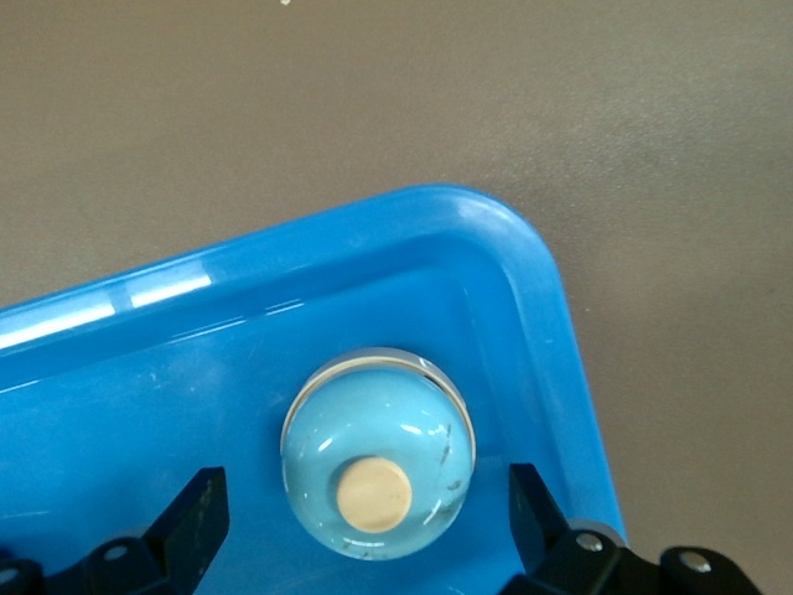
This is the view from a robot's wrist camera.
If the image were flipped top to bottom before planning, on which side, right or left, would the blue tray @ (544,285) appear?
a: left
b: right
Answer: b
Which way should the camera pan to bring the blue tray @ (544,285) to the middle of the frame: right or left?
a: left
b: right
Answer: b
